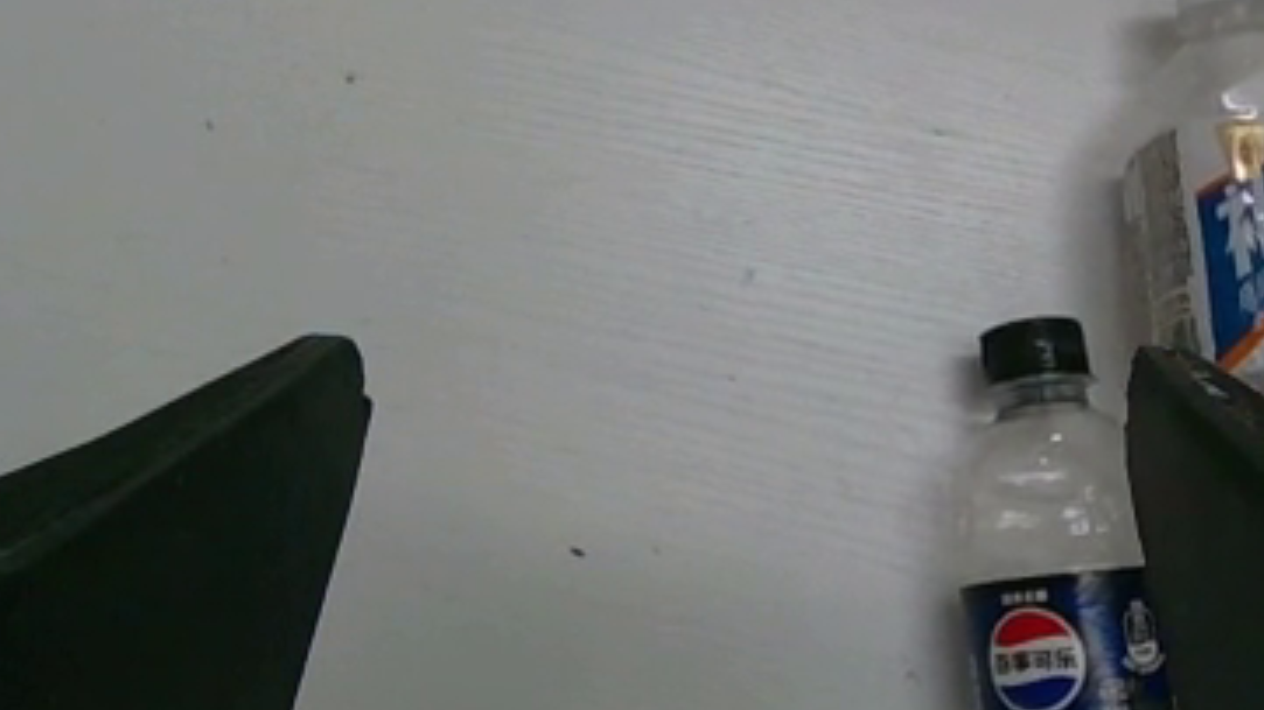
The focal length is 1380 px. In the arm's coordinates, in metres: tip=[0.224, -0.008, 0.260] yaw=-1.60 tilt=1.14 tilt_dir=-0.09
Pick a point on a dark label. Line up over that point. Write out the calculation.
Dark label: at (1066, 645)
Going straight down, the gripper lands at: (656, 499)
Gap right in the picture: about 0.101 m
Gap up in the picture: about -0.038 m
Picture right, in the arm's axes = (cos(yaw), sin(yaw)) = (cos(-1.60), sin(-1.60)) = (-0.029, -1.000)
Picture up, in the arm's axes = (-sin(yaw), cos(yaw)) = (1.000, -0.029)
Move = gap right * picture right + gap up * picture up = 0.101 * (-0.029, -1.000) + (-0.038) * (1.000, -0.029) = (-0.041, -0.100) m
Target = tip + move = (0.224, -0.008) + (-0.041, -0.100) = (0.183, -0.108) m
Distance to move = sqrt((-0.041)^2 + (-0.100)^2) = 0.108 m
Already lined up (within 0.02 m)? 0.108 >= 0.02, so no
